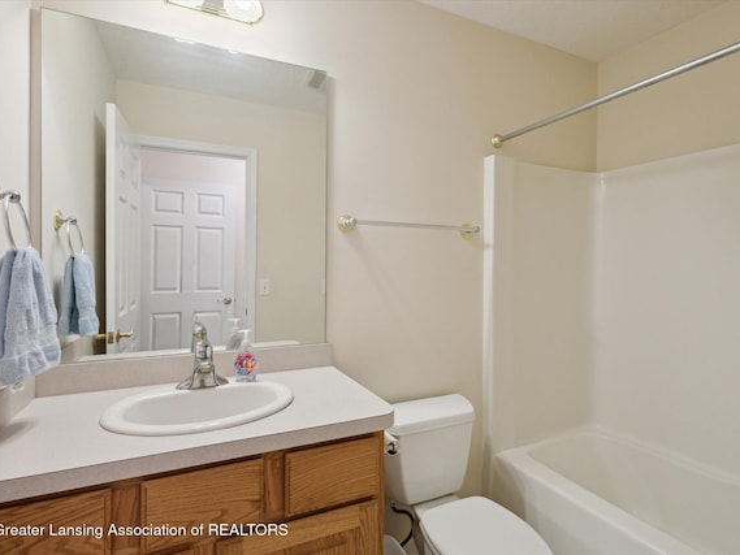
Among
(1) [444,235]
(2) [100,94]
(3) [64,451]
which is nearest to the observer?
(3) [64,451]

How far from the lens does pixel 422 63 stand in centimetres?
177

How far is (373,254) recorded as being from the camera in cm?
169

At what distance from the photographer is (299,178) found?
1562 mm

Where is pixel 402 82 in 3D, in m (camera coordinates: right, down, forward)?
(0.14, -0.83, 1.73)

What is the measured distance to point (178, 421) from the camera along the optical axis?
120cm

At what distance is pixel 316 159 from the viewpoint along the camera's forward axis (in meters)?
1.57

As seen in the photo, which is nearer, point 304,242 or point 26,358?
point 26,358

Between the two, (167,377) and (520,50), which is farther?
(520,50)

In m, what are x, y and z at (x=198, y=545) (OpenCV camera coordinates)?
(-0.38, 0.59, 0.89)

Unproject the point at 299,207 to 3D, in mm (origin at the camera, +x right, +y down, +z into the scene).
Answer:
(-269, -269, 1563)

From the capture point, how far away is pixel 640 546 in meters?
1.25

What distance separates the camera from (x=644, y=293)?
2026mm

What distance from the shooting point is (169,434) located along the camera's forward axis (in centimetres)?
92

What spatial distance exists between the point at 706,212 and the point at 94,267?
2418mm

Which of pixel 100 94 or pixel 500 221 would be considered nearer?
pixel 100 94

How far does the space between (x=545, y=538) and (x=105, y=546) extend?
4.95 ft

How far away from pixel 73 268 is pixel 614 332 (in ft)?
7.81

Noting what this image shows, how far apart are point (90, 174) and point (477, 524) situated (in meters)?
1.71

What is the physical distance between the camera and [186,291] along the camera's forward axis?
55.9 inches

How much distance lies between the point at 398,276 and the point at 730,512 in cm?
160

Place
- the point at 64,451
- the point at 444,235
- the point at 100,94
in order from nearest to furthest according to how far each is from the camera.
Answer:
1. the point at 64,451
2. the point at 100,94
3. the point at 444,235

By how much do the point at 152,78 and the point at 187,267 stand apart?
0.63 meters
